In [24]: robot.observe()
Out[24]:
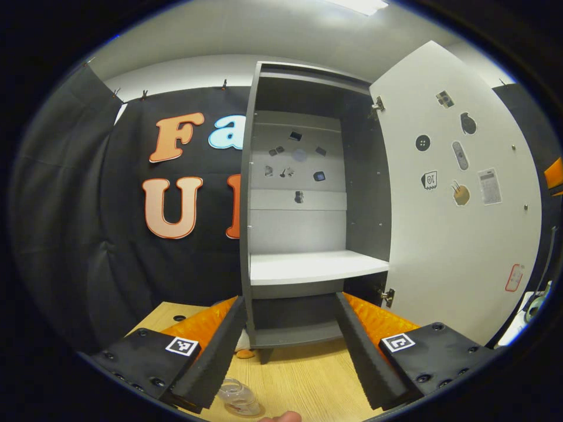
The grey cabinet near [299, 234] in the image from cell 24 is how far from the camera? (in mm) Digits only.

657

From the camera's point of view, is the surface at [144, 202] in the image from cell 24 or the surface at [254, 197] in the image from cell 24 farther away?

surface at [144, 202] in the image from cell 24

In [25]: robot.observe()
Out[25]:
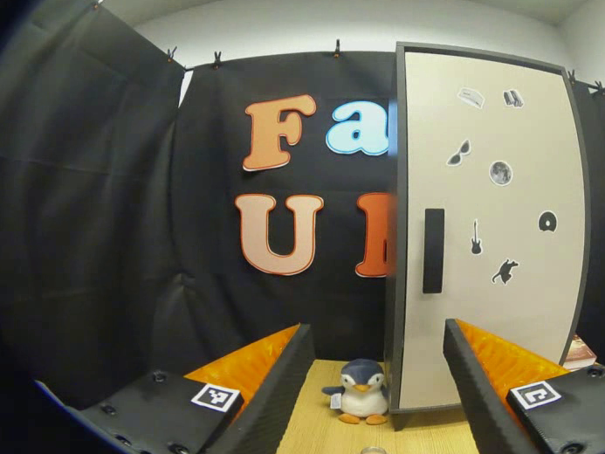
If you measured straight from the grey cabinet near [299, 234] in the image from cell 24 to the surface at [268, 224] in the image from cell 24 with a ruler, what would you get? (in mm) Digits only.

117

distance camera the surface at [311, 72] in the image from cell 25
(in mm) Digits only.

997

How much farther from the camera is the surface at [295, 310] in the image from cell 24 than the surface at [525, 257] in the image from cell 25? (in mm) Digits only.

165

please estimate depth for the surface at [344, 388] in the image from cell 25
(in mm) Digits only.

600

